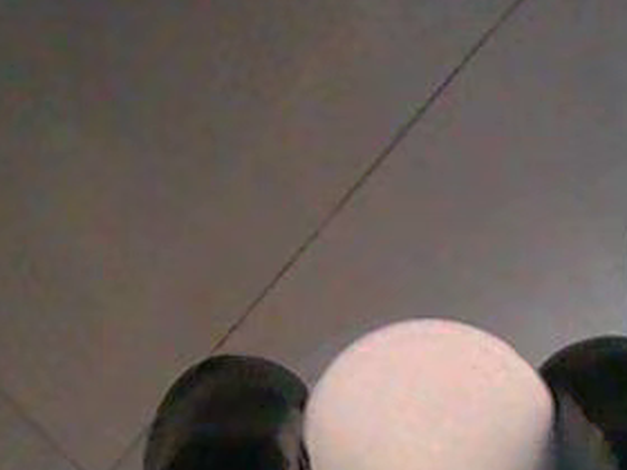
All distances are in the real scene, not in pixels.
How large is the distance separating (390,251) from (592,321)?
0.15 m

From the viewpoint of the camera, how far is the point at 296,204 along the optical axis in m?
0.66

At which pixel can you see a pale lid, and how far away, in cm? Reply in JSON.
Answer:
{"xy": [428, 466], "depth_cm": 8.5}

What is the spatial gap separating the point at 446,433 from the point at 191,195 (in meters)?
0.61

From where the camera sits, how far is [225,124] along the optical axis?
2.205 ft

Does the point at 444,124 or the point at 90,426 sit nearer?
the point at 444,124

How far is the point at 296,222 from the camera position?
0.67 metres

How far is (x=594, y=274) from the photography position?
0.61 m

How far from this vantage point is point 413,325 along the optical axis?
3.62 inches

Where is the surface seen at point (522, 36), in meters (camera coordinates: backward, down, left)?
(-0.606, -0.127, -0.136)

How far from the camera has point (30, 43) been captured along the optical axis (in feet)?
2.35

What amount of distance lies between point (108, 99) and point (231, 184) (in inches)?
4.44

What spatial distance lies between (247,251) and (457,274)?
15.6 centimetres

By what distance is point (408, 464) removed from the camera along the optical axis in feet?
0.28

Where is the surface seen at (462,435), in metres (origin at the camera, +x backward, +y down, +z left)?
(-0.087, 0.019, -0.014)

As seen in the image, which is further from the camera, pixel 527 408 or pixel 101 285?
pixel 101 285

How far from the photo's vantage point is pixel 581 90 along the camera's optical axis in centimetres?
60.0

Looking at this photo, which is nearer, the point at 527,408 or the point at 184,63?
the point at 527,408
